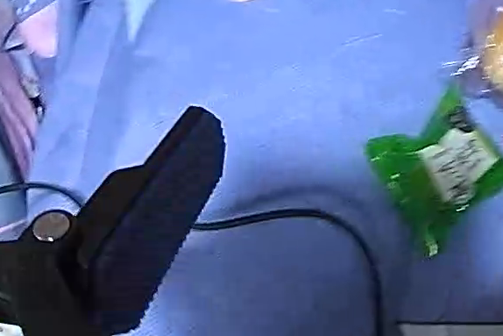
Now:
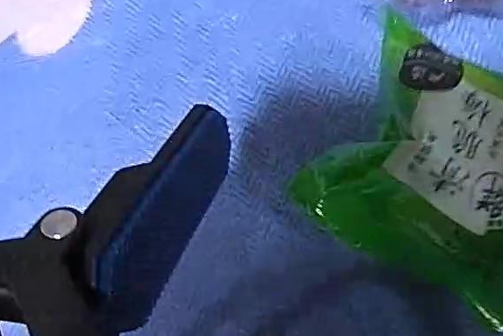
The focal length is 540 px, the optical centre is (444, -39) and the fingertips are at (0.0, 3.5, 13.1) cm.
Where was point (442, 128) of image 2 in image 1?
[453, 147]
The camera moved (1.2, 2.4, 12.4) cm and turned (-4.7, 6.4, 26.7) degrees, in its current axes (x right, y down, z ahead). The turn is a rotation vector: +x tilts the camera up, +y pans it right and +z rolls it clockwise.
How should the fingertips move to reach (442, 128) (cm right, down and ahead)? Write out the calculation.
In image 1: (453, 147)
Lens distortion: too large to triangulate
Estimated depth ≈ 10.5 cm
Right of the camera ≈ 0.0 cm
Down from the camera ≈ 3.4 cm
From the fingertips = (right, down, depth) - fingertips = (0.0, 3.4, 10.5) - (0.0, 3.5, 13.1) = (0.0, -0.1, -2.6) cm
Would the fingertips close on that exact spot? yes
